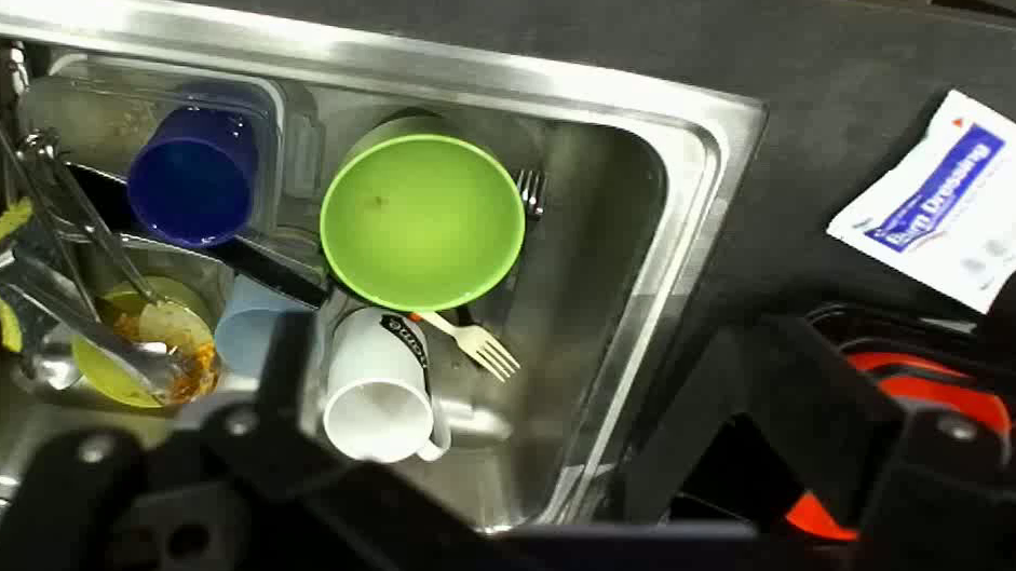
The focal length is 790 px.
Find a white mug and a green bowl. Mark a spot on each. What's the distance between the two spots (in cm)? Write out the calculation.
White mug: at (382, 411), depth ~ 62.8 cm
Green bowl: at (420, 222), depth ~ 59.6 cm
Gap across the image ~ 15.1 cm
Depth gap = 62.8 - 59.6 = 3.2 cm
Total distance = sqrt(gap across the image**2 + depth gap**2) = sqrt(15.1**2 + 3.2**2) = 15.4 cm
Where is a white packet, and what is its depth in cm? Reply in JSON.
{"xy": [967, 209], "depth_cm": 49.7}
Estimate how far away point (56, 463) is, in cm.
10.1
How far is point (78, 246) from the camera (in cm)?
62.1
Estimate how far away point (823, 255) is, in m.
0.52
